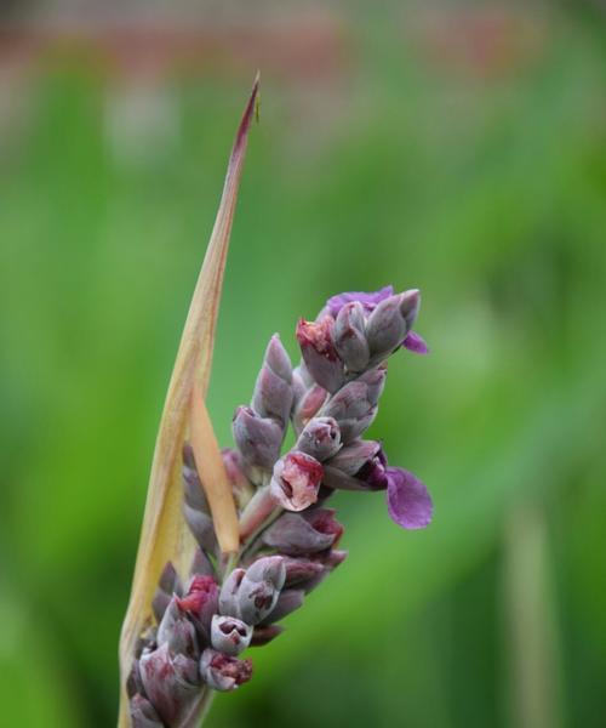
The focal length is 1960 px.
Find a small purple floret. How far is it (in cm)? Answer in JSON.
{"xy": [360, 297], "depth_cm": 28.7}
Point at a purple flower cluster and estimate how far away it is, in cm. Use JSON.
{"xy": [280, 501], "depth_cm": 27.3}
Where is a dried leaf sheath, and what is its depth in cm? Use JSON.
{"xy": [177, 416], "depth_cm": 29.5}
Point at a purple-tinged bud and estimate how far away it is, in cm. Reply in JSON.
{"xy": [303, 533], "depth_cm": 28.2}
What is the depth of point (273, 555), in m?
0.285
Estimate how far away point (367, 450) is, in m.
0.277
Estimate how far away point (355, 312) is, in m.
0.278
